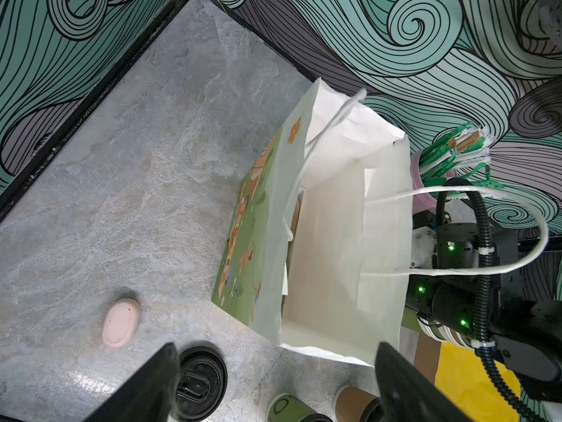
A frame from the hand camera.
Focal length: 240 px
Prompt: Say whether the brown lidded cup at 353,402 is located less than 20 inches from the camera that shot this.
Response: Yes

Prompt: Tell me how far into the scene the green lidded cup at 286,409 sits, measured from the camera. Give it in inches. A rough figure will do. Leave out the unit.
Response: 14

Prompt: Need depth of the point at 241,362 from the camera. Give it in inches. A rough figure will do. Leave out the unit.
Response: 15

